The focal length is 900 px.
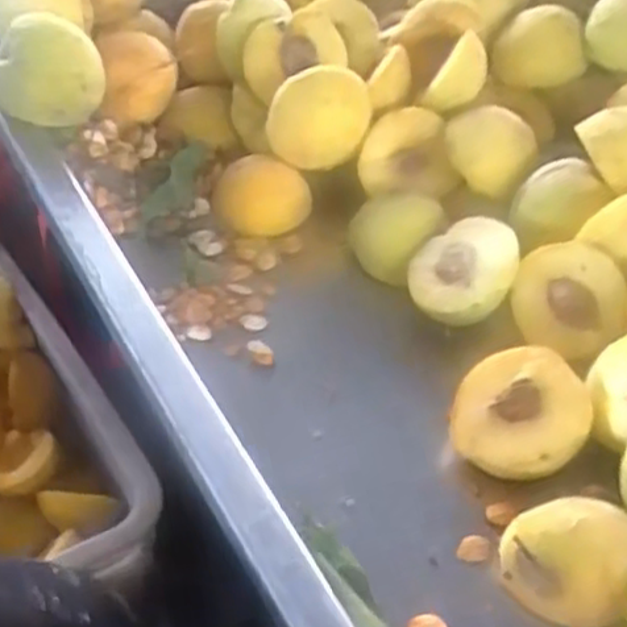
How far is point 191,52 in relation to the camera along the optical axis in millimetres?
585

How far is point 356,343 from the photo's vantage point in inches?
19.54

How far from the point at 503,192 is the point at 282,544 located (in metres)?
0.287

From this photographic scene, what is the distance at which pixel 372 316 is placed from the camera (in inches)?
20.29

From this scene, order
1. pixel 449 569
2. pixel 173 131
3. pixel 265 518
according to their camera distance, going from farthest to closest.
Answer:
pixel 173 131 > pixel 449 569 > pixel 265 518

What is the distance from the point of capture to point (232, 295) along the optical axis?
0.506 meters

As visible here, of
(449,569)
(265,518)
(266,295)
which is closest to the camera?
(265,518)

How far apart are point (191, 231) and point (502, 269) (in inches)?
7.37

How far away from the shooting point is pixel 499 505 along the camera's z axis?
419 mm

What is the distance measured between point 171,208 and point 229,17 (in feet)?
0.408

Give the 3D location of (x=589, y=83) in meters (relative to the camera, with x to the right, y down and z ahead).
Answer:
(0.172, -0.140, 0.601)

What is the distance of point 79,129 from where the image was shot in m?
0.556

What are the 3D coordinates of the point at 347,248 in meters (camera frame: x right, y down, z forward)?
(0.019, -0.037, 0.549)

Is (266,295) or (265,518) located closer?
(265,518)

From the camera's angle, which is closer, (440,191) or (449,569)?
(449,569)

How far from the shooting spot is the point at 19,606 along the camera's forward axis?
300 mm

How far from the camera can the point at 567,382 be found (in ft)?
1.387

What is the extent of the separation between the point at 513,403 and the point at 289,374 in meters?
0.117

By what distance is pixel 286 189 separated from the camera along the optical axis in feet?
1.842

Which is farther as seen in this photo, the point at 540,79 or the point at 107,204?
the point at 540,79

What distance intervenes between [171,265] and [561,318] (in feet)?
0.716

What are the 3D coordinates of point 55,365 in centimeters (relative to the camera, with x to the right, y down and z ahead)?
(-19.1, 3.9, 66.4)

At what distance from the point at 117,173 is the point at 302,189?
4.38 inches
